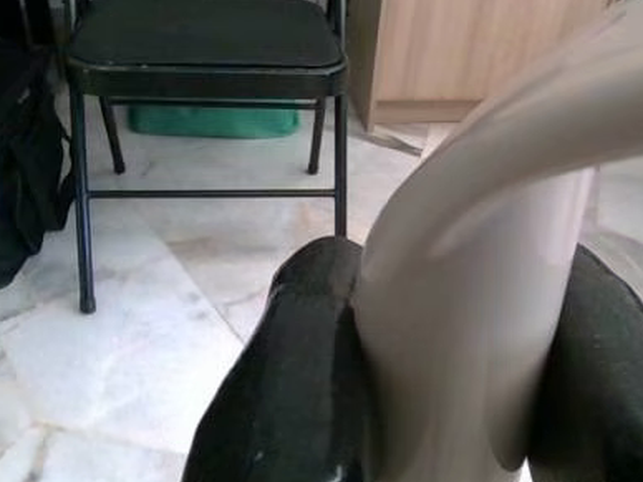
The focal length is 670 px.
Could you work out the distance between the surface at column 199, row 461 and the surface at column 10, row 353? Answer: 102.1 cm
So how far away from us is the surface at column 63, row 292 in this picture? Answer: 107.9 cm
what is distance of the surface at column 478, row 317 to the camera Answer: 6.1 cm
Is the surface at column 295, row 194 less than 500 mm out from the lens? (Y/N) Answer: N
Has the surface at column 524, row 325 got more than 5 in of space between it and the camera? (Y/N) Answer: N
